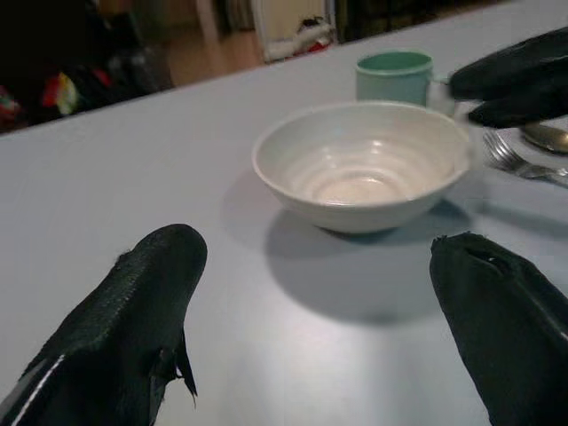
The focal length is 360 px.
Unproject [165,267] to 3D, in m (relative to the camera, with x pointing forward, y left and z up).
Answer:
(0.078, 0.026, -0.012)

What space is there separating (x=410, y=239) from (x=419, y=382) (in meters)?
0.11

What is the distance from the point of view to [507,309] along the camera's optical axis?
70 millimetres

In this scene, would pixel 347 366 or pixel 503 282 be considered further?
pixel 347 366

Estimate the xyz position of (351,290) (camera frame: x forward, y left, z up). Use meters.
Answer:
(0.245, -0.044, -0.052)

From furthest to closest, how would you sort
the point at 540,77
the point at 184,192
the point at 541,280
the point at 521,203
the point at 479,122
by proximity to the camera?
the point at 184,192
the point at 521,203
the point at 479,122
the point at 540,77
the point at 541,280

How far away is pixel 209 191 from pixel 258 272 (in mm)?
123

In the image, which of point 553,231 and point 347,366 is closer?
point 347,366

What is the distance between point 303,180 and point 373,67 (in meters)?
0.16

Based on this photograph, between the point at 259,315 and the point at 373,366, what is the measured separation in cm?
7.8

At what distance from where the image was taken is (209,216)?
325 mm

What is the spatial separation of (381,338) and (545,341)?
0.538 ft

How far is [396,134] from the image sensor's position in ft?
1.01

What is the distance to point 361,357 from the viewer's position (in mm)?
210

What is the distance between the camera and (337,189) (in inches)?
12.50

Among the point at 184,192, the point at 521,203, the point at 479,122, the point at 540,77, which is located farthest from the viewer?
the point at 184,192

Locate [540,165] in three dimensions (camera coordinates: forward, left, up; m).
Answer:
(0.316, -0.225, 0.043)

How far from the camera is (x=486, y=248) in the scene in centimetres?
7.8

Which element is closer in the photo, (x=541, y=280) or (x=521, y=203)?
(x=541, y=280)

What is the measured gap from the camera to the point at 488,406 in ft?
0.26

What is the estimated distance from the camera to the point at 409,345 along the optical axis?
0.21m

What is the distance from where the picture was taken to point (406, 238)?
0.27m

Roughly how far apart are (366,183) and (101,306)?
10.94 inches
